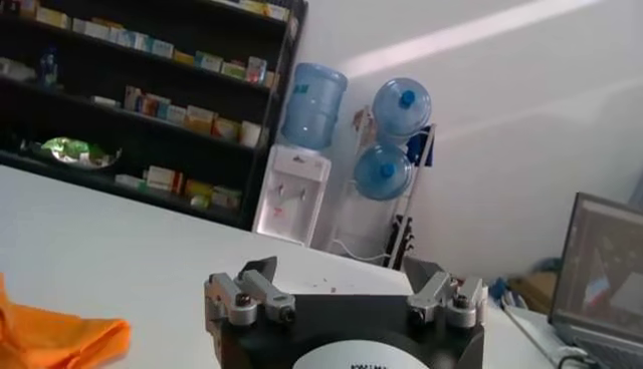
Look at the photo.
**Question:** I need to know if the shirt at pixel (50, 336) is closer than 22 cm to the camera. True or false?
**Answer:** False

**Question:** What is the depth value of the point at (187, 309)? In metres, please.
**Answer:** ~0.39 m

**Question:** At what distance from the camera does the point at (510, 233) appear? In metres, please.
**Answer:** ~2.03 m

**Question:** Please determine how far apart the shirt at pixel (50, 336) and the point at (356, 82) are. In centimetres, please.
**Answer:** ~178 cm

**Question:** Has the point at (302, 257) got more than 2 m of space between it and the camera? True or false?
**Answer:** False

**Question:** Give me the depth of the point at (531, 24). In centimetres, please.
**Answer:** ~178 cm

